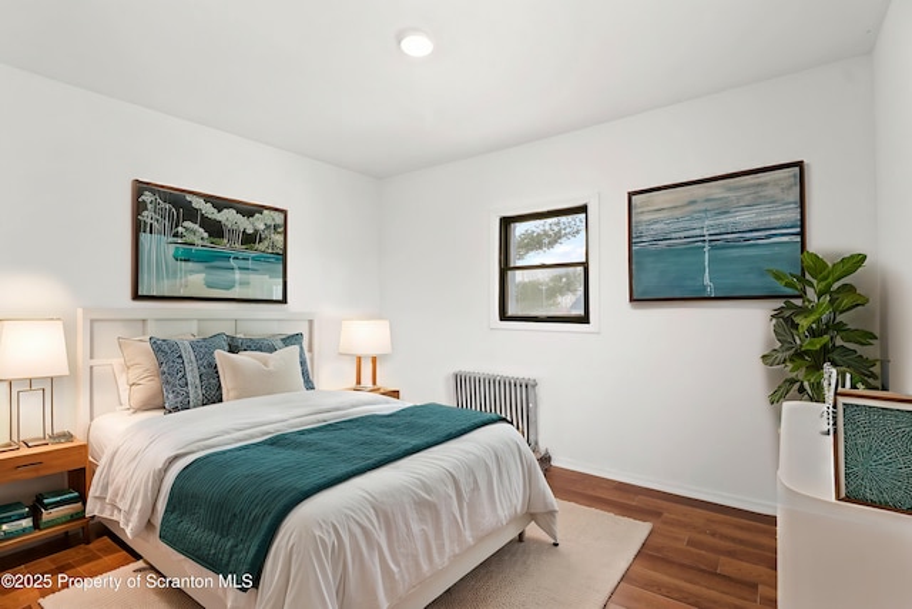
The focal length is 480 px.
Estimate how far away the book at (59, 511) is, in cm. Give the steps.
Edges: (36, 514), (84, 510)
Real size ≈ 26.2 cm
Size in the image = sqrt((84 - 36)^2 + (514 - 510)^2) = 48 px
Depth = focal length * real size / size in the image = 480 * 26.2 / 48 = 262.0 cm
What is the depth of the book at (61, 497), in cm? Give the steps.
Edges: (34, 502), (79, 494)
Real size ≈ 25.3 cm
Size in the image = sqrt((79 - 34)^2 + (502 - 494)^2) = 46 px
Depth = focal length * real size / size in the image = 480 * 25.3 / 46 = 264.0 cm
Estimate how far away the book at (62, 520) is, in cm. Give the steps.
Edges: (36, 522), (84, 517)
Real size ≈ 26.2 cm
Size in the image = sqrt((84 - 36)^2 + (522 - 517)^2) = 48 px
Depth = focal length * real size / size in the image = 480 * 26.2 / 48 = 262.0 cm
